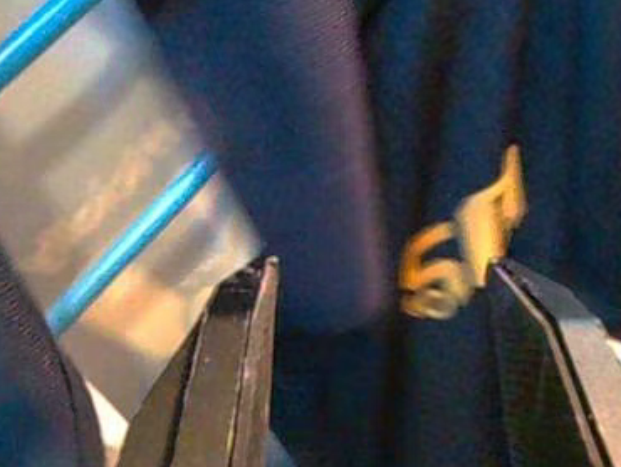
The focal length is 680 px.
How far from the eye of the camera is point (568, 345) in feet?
0.288

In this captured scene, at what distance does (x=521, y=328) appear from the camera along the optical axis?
3.91 inches

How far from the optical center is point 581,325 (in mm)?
90

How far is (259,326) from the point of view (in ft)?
0.301

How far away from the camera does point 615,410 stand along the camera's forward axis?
0.259 ft

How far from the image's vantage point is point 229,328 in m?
0.091

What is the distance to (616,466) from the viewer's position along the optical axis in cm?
7.2

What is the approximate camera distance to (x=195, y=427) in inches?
3.04
